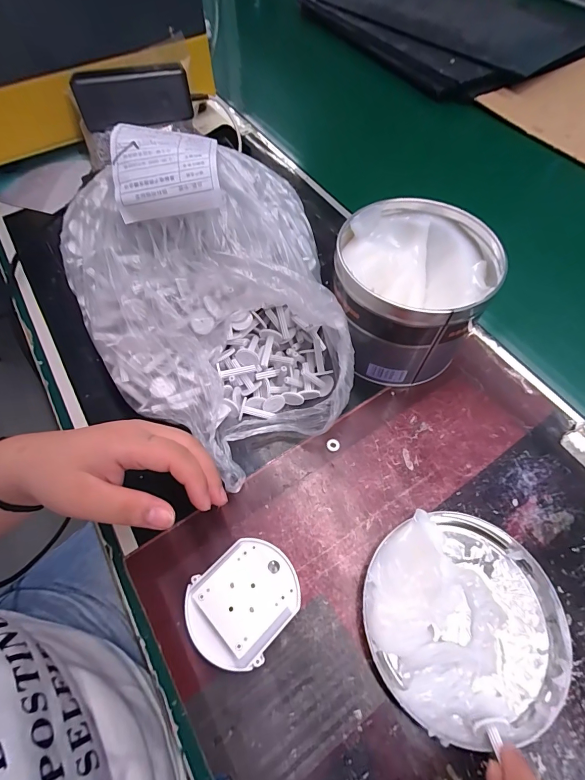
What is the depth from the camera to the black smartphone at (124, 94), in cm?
44.7
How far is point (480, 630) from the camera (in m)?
0.224
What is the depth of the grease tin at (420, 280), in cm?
32.5
